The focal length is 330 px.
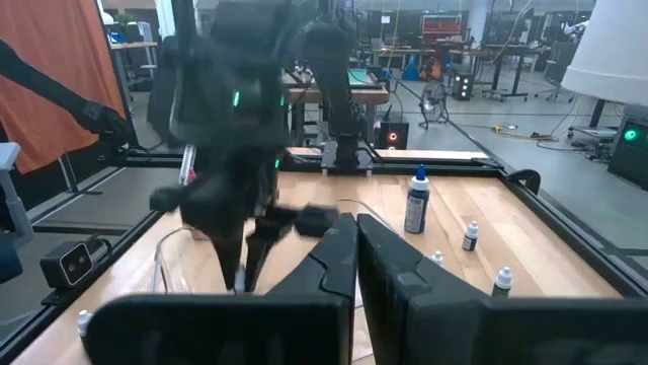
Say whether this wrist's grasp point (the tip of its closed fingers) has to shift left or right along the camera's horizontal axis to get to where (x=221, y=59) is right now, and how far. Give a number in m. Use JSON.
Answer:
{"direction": "left", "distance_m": 0.081}

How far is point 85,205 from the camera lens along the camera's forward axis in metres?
2.460

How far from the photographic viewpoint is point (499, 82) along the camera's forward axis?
505.3cm

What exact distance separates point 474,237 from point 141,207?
251.5cm

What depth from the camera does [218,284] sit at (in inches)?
17.31

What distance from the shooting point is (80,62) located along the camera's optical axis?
2.553m

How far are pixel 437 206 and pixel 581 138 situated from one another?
4.110 metres

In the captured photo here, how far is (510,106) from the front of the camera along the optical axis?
16.074ft

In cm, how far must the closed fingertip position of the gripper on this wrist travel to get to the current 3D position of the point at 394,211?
53.6

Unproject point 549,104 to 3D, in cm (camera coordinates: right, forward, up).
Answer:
(327.3, 471.0, 109.8)

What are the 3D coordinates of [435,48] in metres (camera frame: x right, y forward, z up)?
(1.657, 4.808, 1.951)

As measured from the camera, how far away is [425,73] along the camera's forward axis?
491.7 centimetres

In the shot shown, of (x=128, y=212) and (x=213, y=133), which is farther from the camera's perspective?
(x=128, y=212)

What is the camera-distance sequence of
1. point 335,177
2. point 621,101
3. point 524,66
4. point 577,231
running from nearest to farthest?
point 621,101, point 577,231, point 335,177, point 524,66

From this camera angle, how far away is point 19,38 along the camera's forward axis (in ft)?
6.875

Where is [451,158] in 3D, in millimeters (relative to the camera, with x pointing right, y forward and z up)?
(335, 858, 58)

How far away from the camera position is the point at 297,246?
52.2 centimetres

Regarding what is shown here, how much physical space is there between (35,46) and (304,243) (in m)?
2.723

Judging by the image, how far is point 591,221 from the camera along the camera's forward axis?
2.226 m

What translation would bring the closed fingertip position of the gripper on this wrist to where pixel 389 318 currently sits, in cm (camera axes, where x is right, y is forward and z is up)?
(0.4, -3.5, -1.3)

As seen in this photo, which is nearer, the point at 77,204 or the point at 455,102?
the point at 77,204

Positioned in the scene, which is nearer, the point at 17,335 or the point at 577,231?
the point at 17,335

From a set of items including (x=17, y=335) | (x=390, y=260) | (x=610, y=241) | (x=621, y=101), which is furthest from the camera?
(x=610, y=241)

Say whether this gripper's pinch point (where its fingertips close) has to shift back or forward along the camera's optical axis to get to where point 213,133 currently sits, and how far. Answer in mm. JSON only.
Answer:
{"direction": "forward", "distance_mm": 127}

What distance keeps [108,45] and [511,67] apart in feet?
17.064

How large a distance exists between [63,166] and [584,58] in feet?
10.559

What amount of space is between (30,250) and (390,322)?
2521 millimetres
